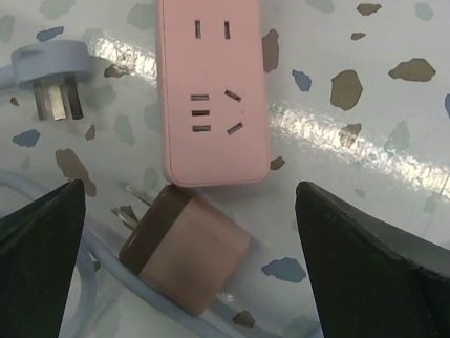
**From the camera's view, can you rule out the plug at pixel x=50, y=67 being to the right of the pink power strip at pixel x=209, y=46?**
Yes.

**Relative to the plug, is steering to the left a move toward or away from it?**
Toward.

